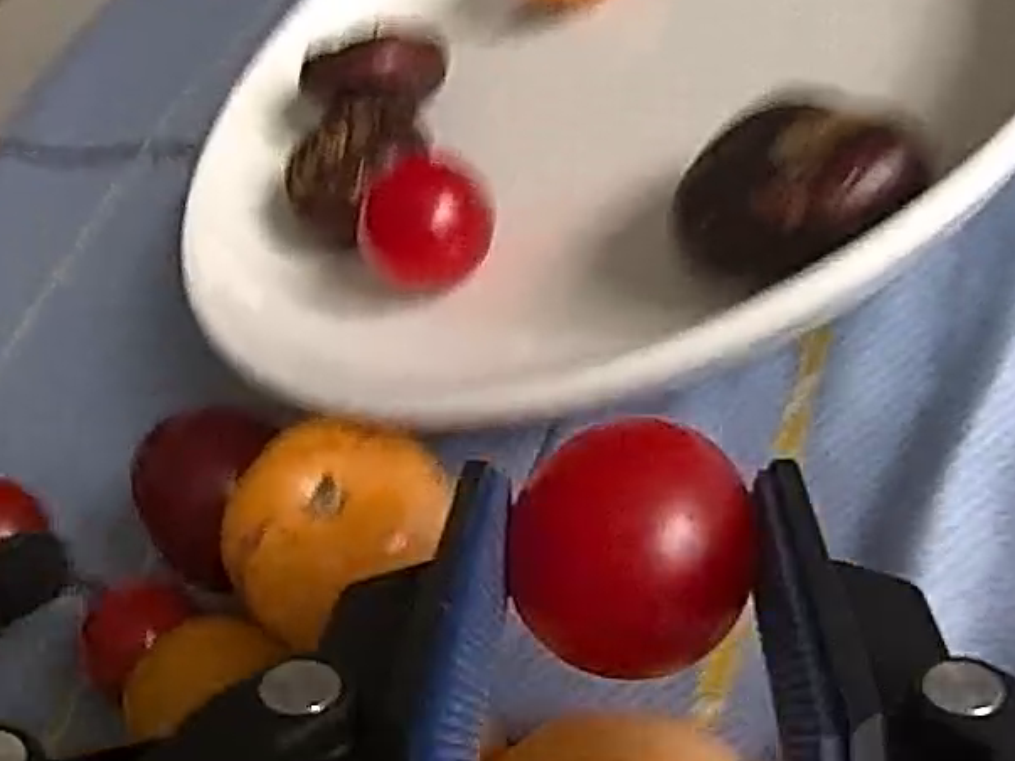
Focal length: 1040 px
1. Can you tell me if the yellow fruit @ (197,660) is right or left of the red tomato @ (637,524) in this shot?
Left.
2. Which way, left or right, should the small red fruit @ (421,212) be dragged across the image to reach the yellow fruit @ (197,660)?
Left.
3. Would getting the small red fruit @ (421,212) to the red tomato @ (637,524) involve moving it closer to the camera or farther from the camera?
Closer.
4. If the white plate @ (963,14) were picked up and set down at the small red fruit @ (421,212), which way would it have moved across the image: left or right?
Left.
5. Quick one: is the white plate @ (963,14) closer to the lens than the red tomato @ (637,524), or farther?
Farther.
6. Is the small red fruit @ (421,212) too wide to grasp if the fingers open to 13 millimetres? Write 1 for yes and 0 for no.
1
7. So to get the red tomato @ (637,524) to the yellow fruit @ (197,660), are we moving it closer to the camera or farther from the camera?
Farther.
